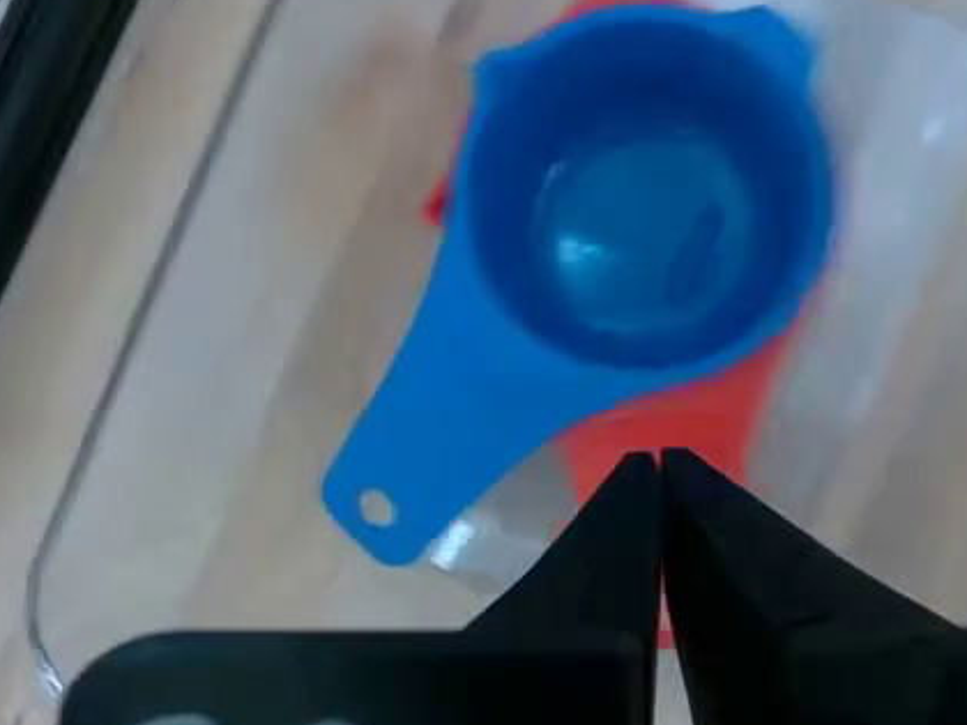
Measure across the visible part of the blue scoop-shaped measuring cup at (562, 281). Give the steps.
True size: about 6.8 cm
Opposite edges: (445, 238), (752, 351)
Size in the image = sqrt((752 - 445)^2 + (351 - 238)^2) = 327 px
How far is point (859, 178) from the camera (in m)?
0.21
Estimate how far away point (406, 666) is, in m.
0.04
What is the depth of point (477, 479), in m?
0.16
